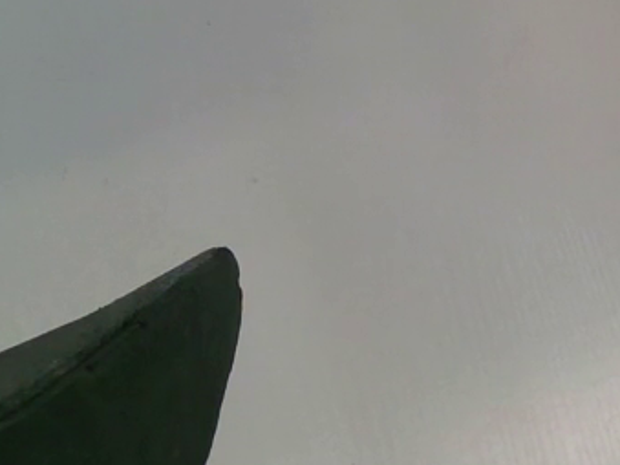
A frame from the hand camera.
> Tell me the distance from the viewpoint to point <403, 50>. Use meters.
0.296 meters.
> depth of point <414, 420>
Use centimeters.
30.0 centimeters.
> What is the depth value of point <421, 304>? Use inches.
11.8 inches.
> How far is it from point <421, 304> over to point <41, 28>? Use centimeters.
16.4 centimeters.
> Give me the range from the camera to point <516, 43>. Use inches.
11.7 inches.
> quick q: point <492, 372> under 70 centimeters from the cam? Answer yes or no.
Yes.
